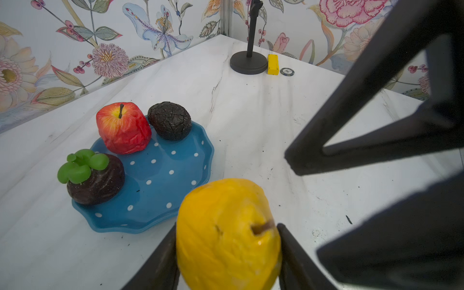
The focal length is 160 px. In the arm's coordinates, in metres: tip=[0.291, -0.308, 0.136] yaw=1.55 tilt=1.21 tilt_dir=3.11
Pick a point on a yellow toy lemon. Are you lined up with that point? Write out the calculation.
Yellow toy lemon: at (227, 233)
Going straight down, the gripper lands at: (230, 233)
Gap right in the picture ≈ -0.002 m
Gap up in the picture ≈ -0.009 m
Picture right, in the arm's axes = (cos(yaw), sin(yaw)) = (cos(1.55), sin(1.55)) = (0.021, 1.000)
Picture up, in the arm's axes = (-sin(yaw), cos(yaw)) = (-1.000, 0.021)
Move = gap right · picture right + gap up · picture up = -0.002 · (0.021, 1.000) + (-0.009) · (-1.000, 0.021) = (0.009, -0.002) m
New position = tip + move = (0.291, -0.308) + (0.009, -0.002) = (0.300, -0.310) m
Distance to move = √(0.009² + (-0.002)²) = 0.009 m
Lined up (within 0.02 m)? 0.009 < 0.02, so yes
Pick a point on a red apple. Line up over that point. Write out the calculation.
Red apple: at (122, 128)
Going straight down, the gripper lands at: (230, 233)
Gap right in the picture ≈ -0.144 m
Gap up in the picture ≈ 0.135 m
Picture right, in the arm's axes = (cos(yaw), sin(yaw)) = (cos(1.55), sin(1.55)) = (0.021, 1.000)
Picture up, in the arm's axes = (-sin(yaw), cos(yaw)) = (-1.000, 0.021)
Move = gap right · picture right + gap up · picture up = -0.144 · (0.021, 1.000) + 0.135 · (-1.000, 0.021) = (-0.138, -0.141) m
New position = tip + move = (0.291, -0.308) + (-0.138, -0.141) = (0.153, -0.449) m
Distance to move = √((-0.138)² + (-0.141)²) = 0.197 m
Lined up before the move (within 0.02 m)? 0.197 ≥ 0.02, so no
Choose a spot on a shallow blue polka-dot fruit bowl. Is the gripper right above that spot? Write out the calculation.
Shallow blue polka-dot fruit bowl: at (160, 176)
Going straight down, the gripper lands at: (230, 233)
Gap right in the picture ≈ -0.101 m
Gap up in the picture ≈ 0.101 m
Picture right, in the arm's axes = (cos(yaw), sin(yaw)) = (cos(1.55), sin(1.55)) = (0.021, 1.000)
Picture up, in the arm's axes = (-sin(yaw), cos(yaw)) = (-1.000, 0.021)
Move = gap right · picture right + gap up · picture up = -0.101 · (0.021, 1.000) + 0.101 · (-1.000, 0.021) = (-0.103, -0.099) m
New position = tip + move = (0.291, -0.308) + (-0.103, -0.099) = (0.188, -0.407) m
Distance to move = √((-0.103)² + (-0.099)²) = 0.143 m
Lined up (within 0.02 m)? 0.143 ≥ 0.02, so no
